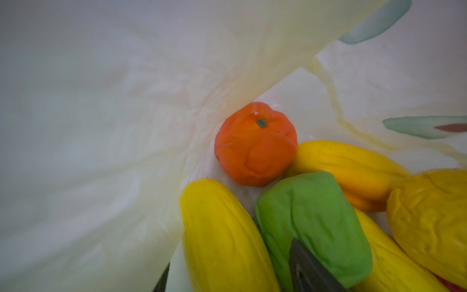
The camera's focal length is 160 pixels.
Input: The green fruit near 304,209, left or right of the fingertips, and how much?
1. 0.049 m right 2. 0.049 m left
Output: 1
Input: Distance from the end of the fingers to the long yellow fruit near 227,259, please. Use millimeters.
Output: 5 mm.
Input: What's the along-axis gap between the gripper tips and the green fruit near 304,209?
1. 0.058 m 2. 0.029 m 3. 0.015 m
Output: 3
